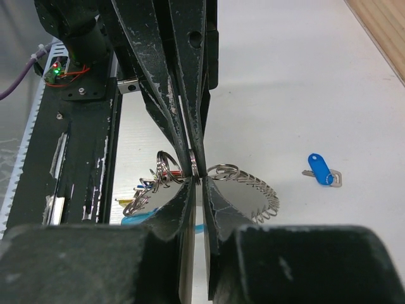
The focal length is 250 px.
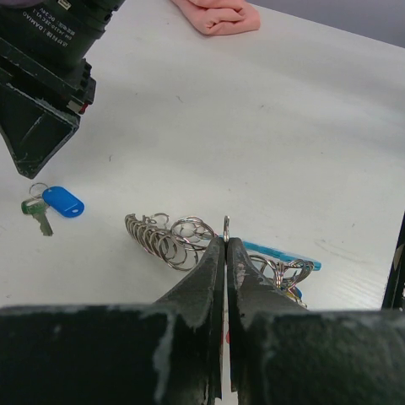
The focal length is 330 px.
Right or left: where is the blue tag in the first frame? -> right
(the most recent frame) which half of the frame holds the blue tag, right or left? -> left
